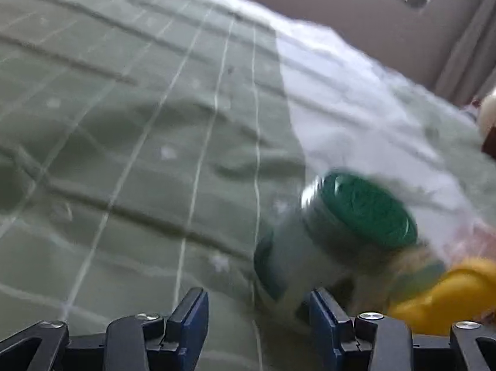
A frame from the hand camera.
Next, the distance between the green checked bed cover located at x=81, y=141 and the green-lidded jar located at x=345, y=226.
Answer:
183 millimeters.
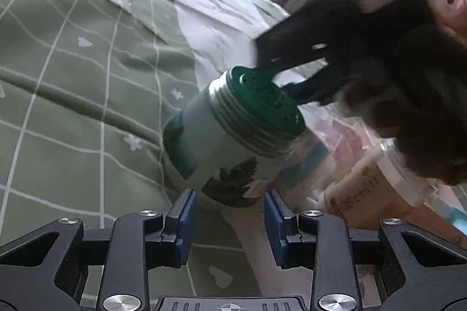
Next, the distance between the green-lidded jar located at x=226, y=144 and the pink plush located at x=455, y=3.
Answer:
1520 millimeters.
